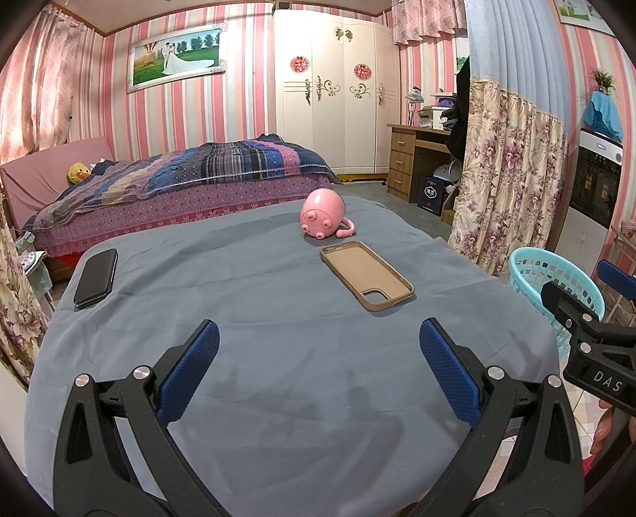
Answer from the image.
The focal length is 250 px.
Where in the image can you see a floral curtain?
<508, 175>
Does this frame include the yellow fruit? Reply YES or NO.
NO
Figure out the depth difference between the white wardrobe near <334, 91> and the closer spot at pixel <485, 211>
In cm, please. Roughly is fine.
147
